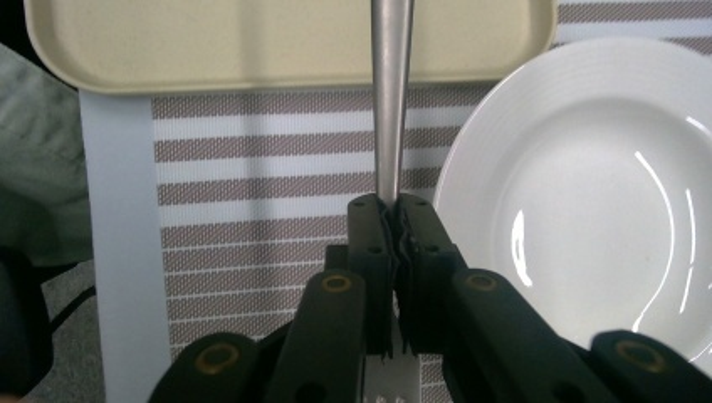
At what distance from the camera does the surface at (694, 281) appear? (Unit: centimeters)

20.9 centimeters.

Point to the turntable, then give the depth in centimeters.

Turntable not visible.

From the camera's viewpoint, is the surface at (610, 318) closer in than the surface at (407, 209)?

Nope.

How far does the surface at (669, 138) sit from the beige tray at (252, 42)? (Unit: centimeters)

23.5 centimeters.

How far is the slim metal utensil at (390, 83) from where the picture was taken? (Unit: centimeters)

8.4 centimeters.

